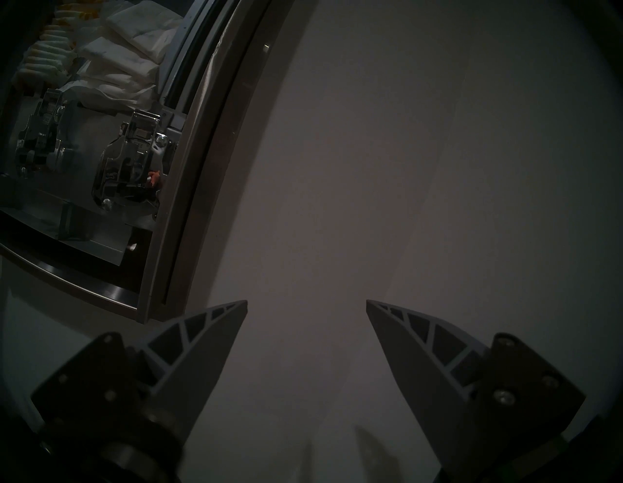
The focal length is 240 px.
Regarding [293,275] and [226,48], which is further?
[293,275]

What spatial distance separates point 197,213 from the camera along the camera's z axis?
0.842 ft

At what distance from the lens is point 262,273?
29.0cm

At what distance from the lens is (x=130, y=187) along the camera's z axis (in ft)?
0.643

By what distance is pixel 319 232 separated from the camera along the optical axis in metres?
0.293

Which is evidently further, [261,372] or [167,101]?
[261,372]

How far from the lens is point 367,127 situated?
0.277 metres

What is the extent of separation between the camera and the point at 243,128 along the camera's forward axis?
0.827 feet

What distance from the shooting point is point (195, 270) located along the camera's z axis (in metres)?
0.274

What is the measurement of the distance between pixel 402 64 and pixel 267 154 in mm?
208

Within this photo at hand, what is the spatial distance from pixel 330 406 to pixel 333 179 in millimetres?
347

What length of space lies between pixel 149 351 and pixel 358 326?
12.07 inches

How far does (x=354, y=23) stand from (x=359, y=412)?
1.629ft

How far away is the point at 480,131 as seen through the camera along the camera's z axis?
0.254m

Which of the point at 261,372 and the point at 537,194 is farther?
the point at 261,372

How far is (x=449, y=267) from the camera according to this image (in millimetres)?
255

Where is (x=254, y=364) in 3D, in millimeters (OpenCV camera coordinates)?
(-73, 173, 315)

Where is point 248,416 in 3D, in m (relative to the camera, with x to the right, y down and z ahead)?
(-0.090, 0.273, 0.333)

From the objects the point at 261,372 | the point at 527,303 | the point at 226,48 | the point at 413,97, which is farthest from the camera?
the point at 261,372

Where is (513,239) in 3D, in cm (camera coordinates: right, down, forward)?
(18.9, 0.0, 19.2)

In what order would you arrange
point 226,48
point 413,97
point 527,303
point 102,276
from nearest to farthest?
point 527,303 < point 226,48 < point 102,276 < point 413,97

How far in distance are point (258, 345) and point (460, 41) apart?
517 mm

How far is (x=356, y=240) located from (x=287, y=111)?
0.176 meters
